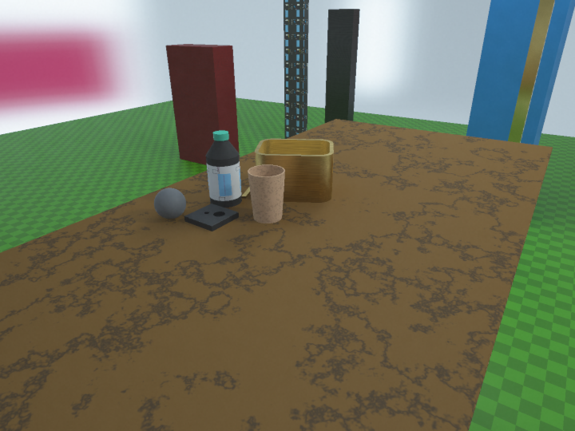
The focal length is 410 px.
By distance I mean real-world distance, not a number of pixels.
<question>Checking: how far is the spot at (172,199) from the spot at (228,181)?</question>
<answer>about 12 centimeters</answer>
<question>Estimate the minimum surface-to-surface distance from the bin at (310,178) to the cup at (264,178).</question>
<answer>about 4 centimeters</answer>
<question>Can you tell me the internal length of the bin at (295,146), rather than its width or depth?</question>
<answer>about 15 centimeters</answer>
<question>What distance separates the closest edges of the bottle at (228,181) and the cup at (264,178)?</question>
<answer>about 5 centimeters</answer>
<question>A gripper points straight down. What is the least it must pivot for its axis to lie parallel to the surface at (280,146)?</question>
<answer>about 0 degrees</answer>
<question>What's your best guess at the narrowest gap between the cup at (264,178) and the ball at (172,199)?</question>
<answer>about 13 centimeters</answer>
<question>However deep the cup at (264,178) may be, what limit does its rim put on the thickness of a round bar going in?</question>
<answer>about 6 centimeters</answer>
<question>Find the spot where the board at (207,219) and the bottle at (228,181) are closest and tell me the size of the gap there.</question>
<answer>about 1 centimeter</answer>
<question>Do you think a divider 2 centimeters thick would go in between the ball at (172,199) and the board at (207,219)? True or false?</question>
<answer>false</answer>
